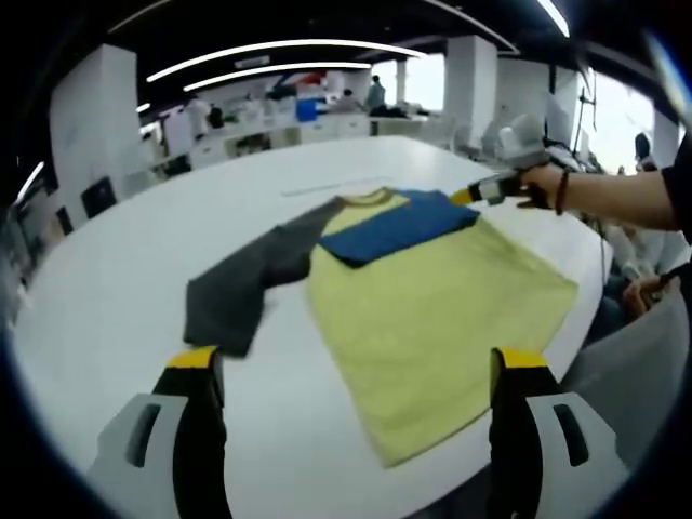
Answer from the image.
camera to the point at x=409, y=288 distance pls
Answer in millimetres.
277
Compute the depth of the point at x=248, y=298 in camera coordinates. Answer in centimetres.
26.3
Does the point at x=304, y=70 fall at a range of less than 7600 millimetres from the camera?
yes
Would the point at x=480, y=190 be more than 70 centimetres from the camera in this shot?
no
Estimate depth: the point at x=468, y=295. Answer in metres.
0.261
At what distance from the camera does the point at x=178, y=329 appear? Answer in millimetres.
223
